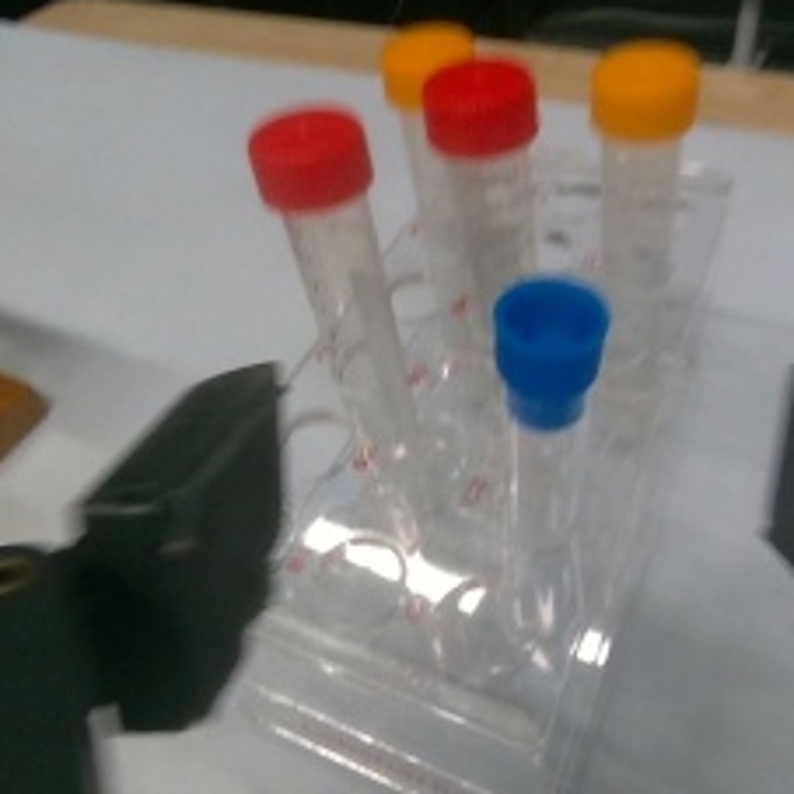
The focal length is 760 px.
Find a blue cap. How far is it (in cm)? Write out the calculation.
Position in the image: (550, 309)
Endpoints: (550, 278), (550, 428)
Apparent size = 428 − 278 = 150 px
Actual size ≈ 2.2 cm
Distance from the camera = focal length × actual size / apparent size = 760 × 2.2 / 150 = 11.1 cm
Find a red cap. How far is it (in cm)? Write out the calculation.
Position in the image: (309, 145)
Endpoints: (257, 172), (366, 145)
Apparent size = √((366 − 257)² + (172 − 145)²) = 112 px
Actual size ≈ 1.9 cm
Distance from the camera = focal length × actual size / apparent size = 760 × 1.9 / 112 = 12.9 cm
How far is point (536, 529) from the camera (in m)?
0.137
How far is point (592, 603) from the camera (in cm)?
13.6
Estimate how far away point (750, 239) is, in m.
0.295
